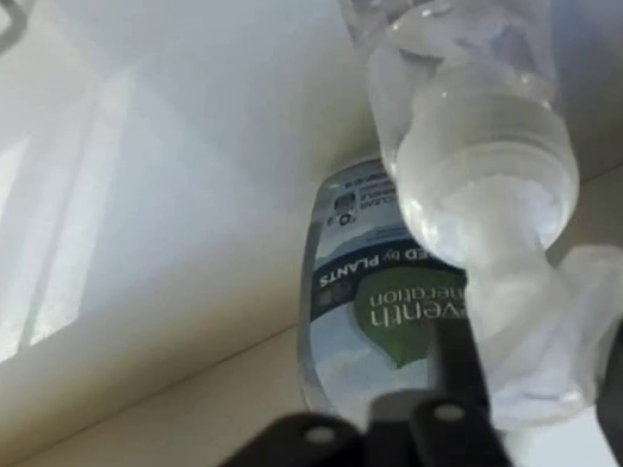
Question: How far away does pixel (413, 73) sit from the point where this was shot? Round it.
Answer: 24 cm.

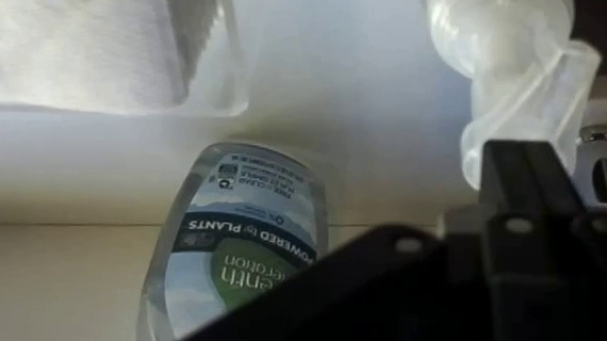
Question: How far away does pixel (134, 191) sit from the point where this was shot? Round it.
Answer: 48 cm.

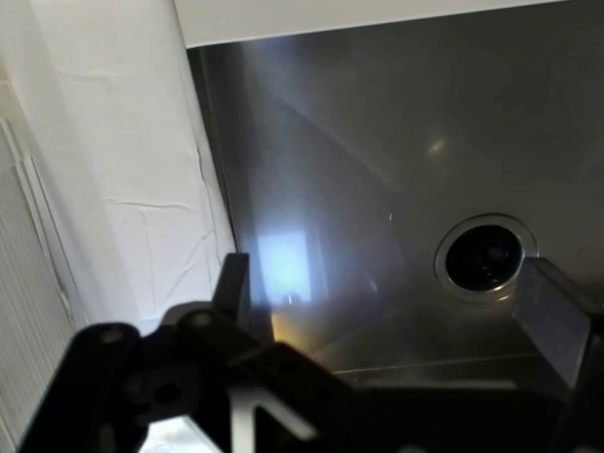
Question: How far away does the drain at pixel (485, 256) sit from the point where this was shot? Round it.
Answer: 58 cm.

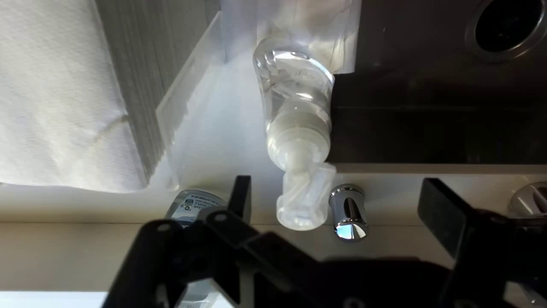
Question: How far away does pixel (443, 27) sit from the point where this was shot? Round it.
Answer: 45 cm.

